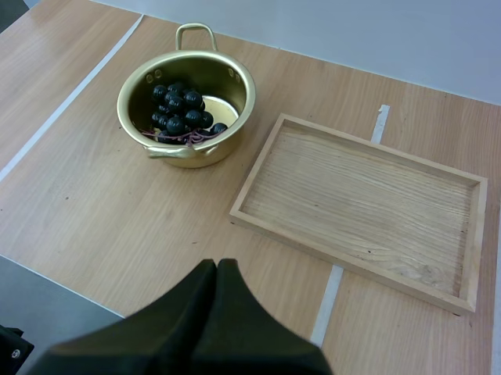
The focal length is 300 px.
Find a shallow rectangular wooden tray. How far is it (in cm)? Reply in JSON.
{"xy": [360, 196], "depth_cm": 36.3}
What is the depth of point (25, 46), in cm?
52.3
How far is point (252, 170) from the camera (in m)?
0.365
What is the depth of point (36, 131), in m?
0.434
